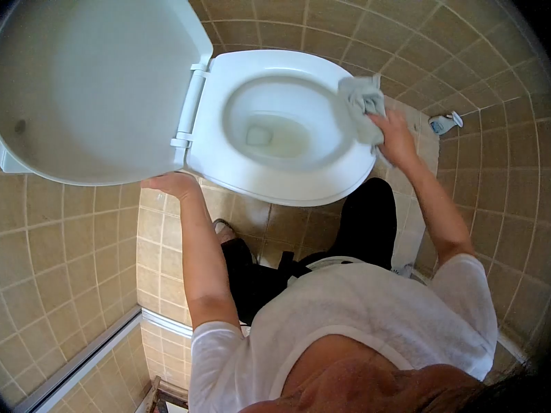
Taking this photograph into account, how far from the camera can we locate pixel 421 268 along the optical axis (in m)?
0.807

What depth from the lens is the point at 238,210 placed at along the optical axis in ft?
2.707

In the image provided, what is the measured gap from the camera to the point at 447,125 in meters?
0.650

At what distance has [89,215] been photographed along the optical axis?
51.3cm

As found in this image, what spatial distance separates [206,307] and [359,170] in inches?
15.94

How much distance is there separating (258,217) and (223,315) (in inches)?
20.80

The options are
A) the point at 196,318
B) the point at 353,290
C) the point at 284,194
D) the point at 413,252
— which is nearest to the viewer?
the point at 353,290

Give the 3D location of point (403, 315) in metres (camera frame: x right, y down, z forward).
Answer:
(0.153, 0.127, 0.191)

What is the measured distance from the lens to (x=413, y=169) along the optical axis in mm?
341

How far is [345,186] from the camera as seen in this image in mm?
440

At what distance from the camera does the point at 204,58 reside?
37.8 cm

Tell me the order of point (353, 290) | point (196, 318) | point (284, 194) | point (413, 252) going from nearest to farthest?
point (353, 290), point (196, 318), point (284, 194), point (413, 252)

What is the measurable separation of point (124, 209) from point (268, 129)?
669 mm

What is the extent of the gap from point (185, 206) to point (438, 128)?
104.2cm

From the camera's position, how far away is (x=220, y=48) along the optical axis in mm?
627

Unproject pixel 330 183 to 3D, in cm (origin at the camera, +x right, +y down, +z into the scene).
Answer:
(12.3, -5.2, 45.8)

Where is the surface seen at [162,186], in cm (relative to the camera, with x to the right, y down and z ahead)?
(-19.0, -3.5, 32.0)

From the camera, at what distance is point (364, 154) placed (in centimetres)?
41.5

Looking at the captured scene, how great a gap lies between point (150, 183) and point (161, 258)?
69.1 cm

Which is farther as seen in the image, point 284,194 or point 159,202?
point 159,202

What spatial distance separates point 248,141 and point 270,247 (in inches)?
16.68
